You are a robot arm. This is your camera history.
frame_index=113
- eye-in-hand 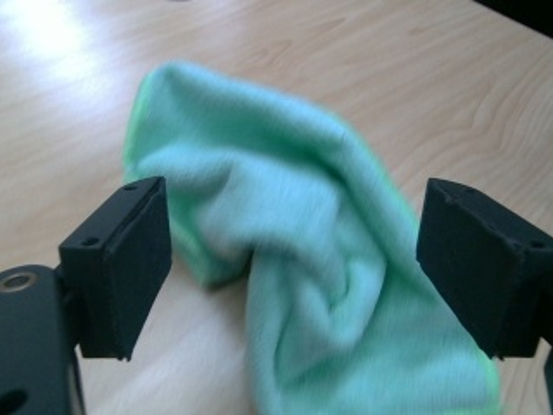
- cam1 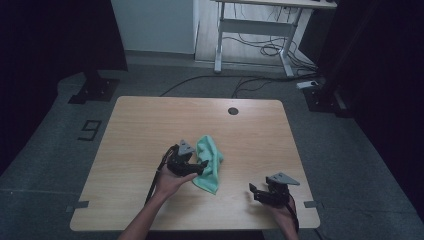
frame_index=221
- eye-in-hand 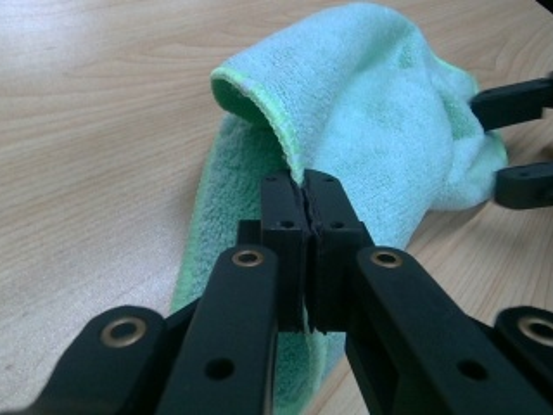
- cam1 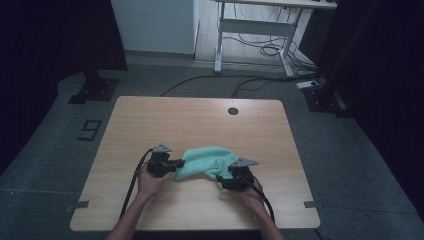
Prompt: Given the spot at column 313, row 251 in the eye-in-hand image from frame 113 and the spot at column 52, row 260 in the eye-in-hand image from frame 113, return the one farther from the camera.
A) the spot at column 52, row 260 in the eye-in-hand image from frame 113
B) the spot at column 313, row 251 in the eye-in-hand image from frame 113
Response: A

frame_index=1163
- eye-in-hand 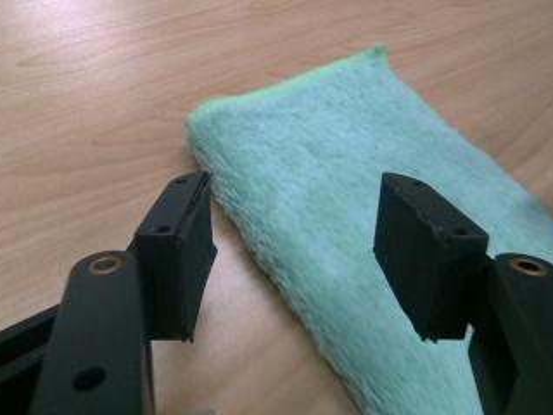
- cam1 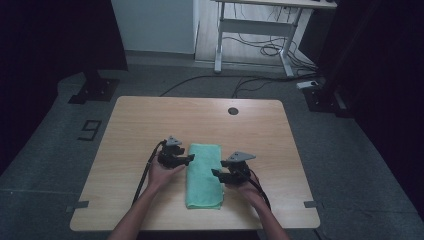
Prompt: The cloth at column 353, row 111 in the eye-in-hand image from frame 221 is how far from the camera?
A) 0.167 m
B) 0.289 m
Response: A

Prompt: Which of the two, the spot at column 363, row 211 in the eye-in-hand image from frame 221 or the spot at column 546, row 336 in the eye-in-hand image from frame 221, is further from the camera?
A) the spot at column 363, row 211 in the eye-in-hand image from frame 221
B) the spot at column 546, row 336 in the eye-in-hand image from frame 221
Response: A

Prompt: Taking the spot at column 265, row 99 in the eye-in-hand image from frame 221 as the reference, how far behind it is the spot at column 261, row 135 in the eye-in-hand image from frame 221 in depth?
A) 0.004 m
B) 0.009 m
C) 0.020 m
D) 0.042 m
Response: D

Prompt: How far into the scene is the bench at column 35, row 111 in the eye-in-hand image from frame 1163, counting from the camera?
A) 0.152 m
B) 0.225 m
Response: A

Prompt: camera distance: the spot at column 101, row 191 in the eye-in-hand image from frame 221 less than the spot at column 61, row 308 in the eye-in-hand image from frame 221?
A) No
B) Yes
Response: A

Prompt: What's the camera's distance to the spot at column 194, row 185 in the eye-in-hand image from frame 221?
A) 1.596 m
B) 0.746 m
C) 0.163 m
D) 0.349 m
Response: C

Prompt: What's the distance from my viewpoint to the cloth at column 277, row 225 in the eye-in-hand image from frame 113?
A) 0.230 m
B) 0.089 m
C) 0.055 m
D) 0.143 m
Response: D

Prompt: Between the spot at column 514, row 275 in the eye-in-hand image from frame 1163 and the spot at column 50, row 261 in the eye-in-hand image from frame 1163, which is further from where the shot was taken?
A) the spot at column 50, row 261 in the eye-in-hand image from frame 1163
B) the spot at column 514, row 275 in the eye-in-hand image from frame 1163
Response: A

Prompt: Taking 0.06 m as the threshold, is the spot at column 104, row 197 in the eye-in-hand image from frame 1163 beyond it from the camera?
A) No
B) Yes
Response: B

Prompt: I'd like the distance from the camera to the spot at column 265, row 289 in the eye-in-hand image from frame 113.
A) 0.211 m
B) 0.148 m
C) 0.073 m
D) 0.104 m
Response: B

